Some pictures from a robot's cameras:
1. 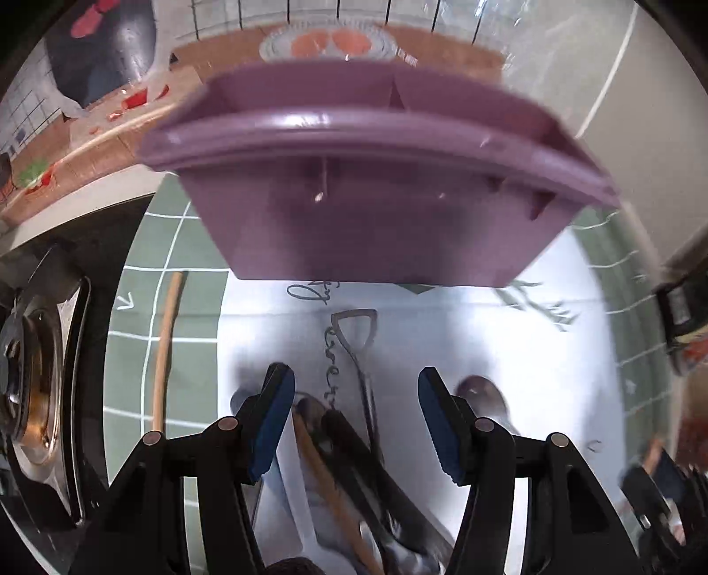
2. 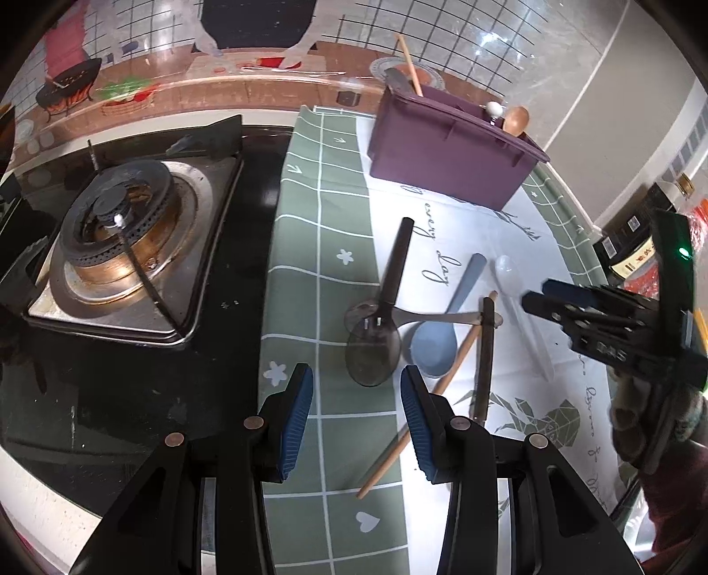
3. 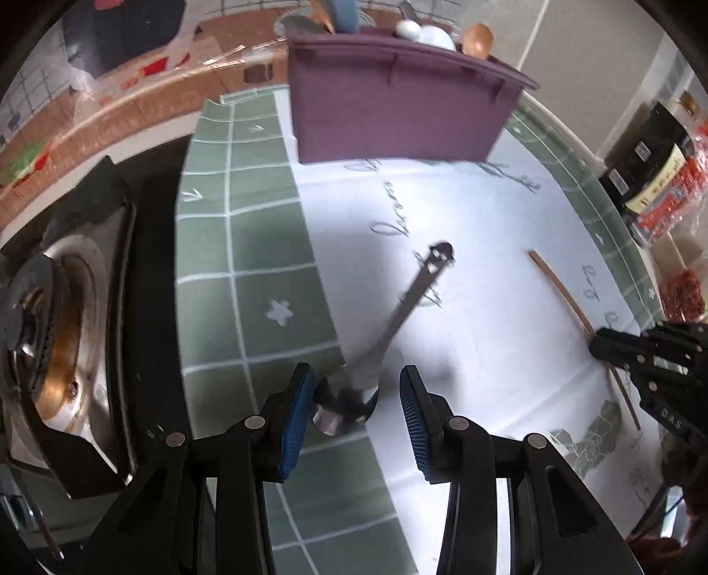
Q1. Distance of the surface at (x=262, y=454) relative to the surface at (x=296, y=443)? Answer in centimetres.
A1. 1.6 cm

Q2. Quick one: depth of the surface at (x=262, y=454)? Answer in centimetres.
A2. 6.7 cm

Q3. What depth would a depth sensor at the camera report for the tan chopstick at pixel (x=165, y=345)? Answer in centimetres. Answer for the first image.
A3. 13.0 cm

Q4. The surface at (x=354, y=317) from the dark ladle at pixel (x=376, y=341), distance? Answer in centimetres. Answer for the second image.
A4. 2.2 cm

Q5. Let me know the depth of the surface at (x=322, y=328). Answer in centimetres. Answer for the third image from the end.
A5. 14.6 cm

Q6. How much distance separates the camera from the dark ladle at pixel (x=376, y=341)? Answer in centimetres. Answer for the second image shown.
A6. 17.9 cm

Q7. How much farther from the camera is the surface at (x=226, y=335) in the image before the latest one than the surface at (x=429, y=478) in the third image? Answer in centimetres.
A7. 8.8 cm

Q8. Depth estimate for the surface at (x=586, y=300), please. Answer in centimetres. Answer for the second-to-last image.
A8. 17.7 cm

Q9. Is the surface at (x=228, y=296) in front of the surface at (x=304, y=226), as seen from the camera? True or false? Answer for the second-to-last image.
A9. true

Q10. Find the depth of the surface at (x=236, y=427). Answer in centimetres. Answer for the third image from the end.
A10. 7.2 cm

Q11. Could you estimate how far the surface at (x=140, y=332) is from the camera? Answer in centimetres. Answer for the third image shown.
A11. 11.8 cm

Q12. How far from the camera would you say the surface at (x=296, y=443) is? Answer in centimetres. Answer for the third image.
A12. 8.1 cm

